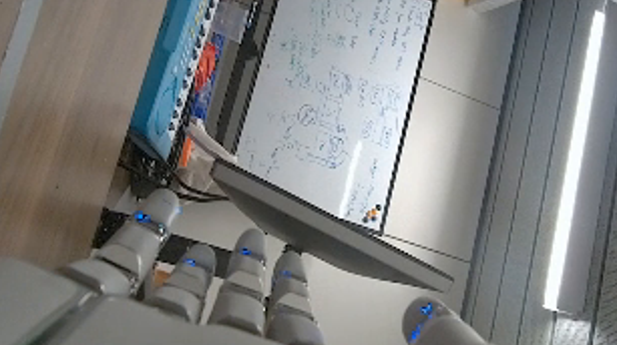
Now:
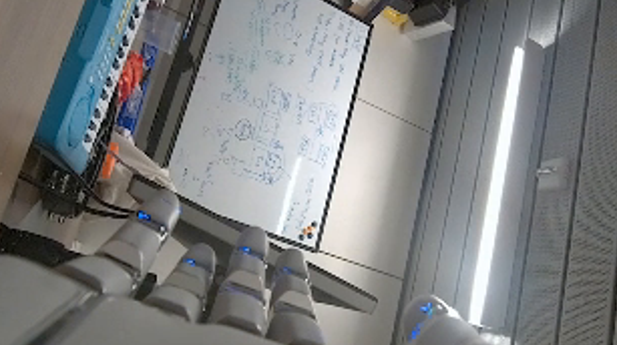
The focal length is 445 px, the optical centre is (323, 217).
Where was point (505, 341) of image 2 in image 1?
[584, 328]
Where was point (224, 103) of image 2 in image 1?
[287, 89]
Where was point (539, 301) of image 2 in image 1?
out of view
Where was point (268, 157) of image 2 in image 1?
[331, 141]
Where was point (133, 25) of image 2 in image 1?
[209, 15]
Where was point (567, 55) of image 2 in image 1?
out of view
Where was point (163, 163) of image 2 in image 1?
[232, 150]
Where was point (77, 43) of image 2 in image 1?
[162, 35]
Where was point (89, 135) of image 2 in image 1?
[173, 123]
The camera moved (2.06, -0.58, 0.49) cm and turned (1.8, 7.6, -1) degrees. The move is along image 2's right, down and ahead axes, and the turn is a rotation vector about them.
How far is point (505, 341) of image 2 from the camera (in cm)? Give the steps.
Same point in image 1: (584, 328)
Lens distortion: small, but non-square pixels can throw off triangulation
Depth by eye ~ 181.1 cm
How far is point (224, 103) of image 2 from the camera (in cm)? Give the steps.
Same point in image 1: (287, 89)
Lens distortion: small, but non-square pixels can throw off triangulation
Depth by eye ~ 203.0 cm
